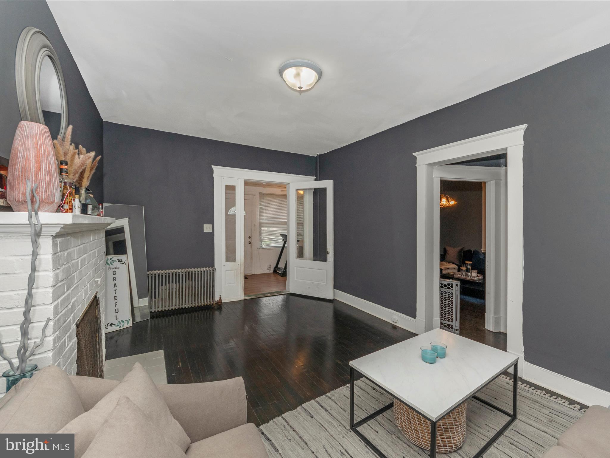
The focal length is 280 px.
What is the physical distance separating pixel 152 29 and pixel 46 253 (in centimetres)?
169

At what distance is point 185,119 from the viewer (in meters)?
3.69

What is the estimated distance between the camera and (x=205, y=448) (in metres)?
1.15

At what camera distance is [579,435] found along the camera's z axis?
1276 mm

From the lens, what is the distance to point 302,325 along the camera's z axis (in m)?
3.75

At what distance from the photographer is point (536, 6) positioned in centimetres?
174

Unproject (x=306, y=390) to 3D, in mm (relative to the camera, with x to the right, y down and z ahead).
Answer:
(9, 1331, 2324)

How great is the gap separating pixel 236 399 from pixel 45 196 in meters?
1.24

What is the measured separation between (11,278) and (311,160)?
16.0 ft

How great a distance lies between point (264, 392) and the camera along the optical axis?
2293mm

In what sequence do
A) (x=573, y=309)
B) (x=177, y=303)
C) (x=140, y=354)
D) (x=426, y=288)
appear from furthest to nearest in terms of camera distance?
1. (x=177, y=303)
2. (x=426, y=288)
3. (x=140, y=354)
4. (x=573, y=309)

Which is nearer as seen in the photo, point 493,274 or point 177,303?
point 493,274

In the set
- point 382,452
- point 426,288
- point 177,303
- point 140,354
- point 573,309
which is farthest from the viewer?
point 177,303

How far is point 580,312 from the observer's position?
2.23 metres

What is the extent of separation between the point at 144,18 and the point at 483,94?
3029mm

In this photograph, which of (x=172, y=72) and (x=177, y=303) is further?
(x=177, y=303)

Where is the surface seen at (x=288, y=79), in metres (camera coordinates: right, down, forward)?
(-0.14, -1.32, 2.48)

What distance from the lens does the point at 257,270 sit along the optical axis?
7.39 metres

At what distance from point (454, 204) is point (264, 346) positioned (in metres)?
5.34

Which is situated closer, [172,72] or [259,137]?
[172,72]

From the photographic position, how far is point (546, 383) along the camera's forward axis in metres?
2.39

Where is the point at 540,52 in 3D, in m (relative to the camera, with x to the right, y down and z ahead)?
(1.83, -1.37, 2.18)

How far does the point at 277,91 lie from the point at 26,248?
2425 millimetres
